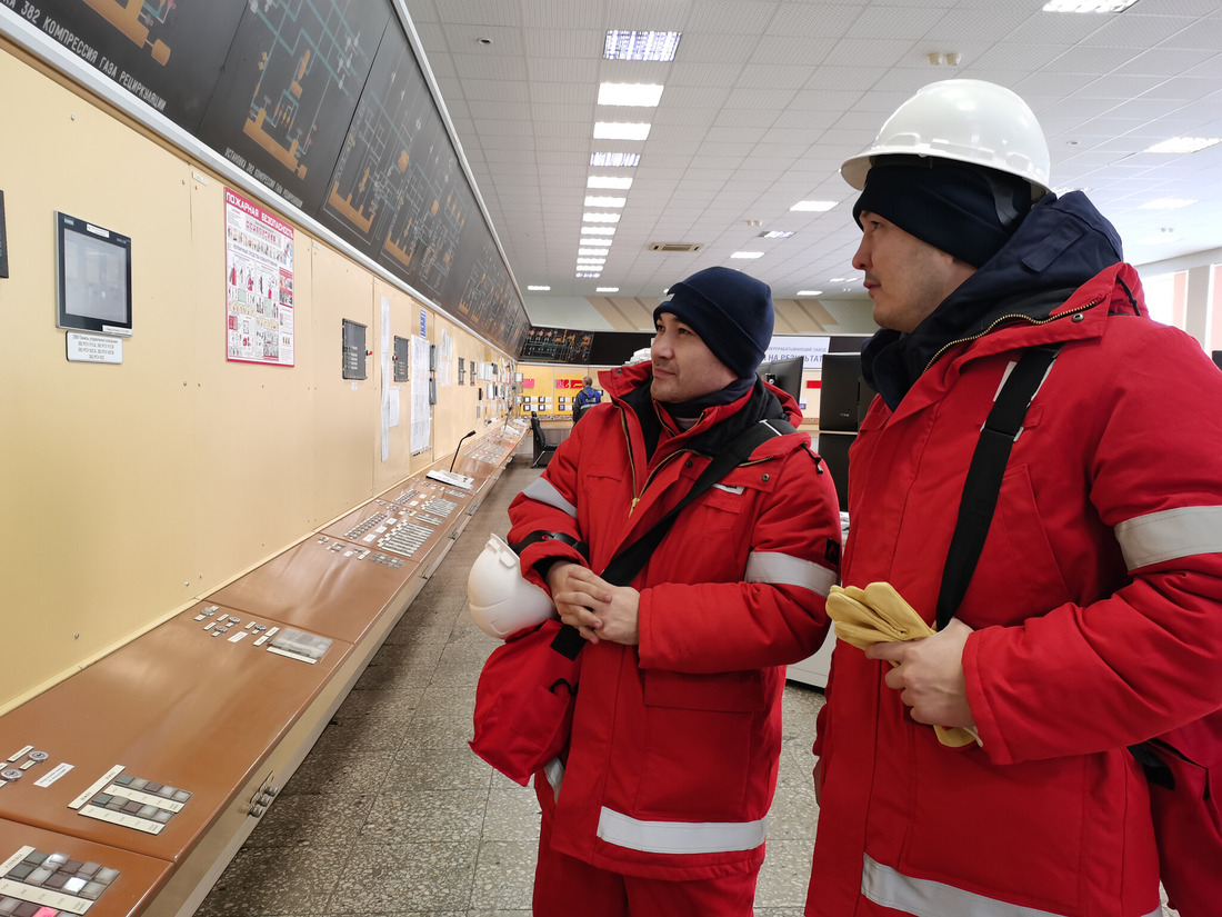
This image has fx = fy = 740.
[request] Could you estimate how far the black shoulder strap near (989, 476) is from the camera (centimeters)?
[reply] 95.4 cm from the camera.
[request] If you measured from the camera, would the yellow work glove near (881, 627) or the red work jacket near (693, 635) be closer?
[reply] The closer one is the yellow work glove.
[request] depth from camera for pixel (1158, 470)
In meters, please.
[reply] Roughly 0.849 m from the viewpoint.
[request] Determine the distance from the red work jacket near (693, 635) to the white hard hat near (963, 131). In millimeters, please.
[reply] They're about 854 mm apart.
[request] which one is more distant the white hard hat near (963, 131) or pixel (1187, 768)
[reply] The white hard hat near (963, 131).
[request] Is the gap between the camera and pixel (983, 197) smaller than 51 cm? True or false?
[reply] False.
